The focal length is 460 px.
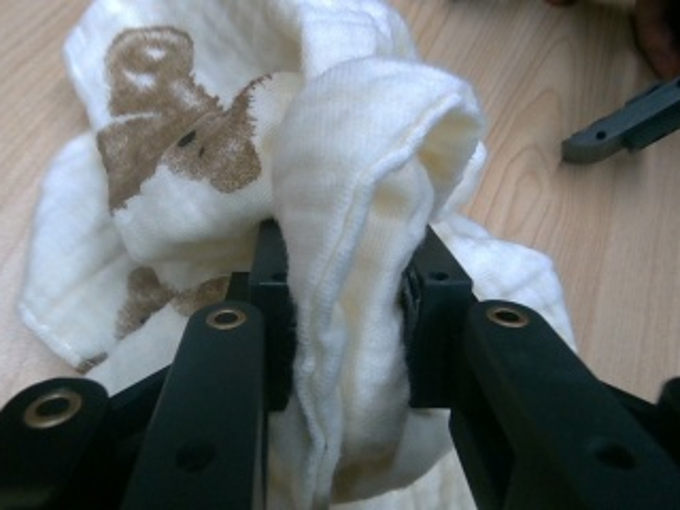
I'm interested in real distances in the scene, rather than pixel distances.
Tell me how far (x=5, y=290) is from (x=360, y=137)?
104 mm

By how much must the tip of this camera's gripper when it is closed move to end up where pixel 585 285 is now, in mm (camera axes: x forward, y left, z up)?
(55, -84, -9)

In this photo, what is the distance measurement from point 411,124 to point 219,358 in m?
0.049

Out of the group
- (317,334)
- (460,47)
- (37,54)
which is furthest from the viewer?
(460,47)

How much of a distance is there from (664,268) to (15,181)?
22.4cm

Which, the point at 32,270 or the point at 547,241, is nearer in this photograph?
the point at 32,270

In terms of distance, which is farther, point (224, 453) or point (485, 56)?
point (485, 56)

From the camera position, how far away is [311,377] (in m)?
0.079

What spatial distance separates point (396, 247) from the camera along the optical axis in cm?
8.3

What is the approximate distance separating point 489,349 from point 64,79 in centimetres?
15.7

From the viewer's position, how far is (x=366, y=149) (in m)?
0.076

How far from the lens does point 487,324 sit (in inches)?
2.96

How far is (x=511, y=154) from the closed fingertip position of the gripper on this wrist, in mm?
106

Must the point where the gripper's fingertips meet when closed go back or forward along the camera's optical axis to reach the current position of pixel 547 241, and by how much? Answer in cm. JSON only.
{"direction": "forward", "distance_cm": 5.9}

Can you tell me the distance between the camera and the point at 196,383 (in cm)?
6.0

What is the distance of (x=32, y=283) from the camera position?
10.5 centimetres

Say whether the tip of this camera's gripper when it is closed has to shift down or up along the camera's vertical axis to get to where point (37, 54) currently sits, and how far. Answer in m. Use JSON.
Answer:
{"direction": "up", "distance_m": 0.071}

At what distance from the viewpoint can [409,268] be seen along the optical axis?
0.284 ft

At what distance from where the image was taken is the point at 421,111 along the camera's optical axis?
0.263ft

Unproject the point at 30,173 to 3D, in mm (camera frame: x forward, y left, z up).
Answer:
(131, 93, 25)

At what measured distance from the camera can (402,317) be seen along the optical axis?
86 mm

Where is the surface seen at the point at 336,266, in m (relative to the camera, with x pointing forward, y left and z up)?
(0.078, 0.001, -0.002)

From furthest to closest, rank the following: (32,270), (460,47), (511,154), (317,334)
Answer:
(460,47) > (511,154) > (32,270) > (317,334)

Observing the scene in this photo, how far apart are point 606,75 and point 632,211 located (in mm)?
75

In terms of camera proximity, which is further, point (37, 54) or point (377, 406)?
point (37, 54)

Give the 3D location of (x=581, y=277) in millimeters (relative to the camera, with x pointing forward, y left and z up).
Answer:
(168, -84, -8)
